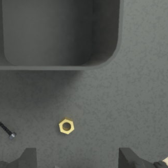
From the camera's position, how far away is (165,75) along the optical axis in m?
0.194

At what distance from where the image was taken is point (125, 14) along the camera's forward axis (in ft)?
0.589

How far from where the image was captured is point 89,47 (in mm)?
175

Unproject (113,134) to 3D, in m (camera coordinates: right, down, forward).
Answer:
(0.035, 0.062, 0.195)

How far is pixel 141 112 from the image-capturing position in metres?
0.196

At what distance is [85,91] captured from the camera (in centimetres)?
18.4

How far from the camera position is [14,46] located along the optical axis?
0.535 ft

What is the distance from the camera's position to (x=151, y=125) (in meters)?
0.200

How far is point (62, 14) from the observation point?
0.167 meters

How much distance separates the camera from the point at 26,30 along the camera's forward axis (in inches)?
6.42
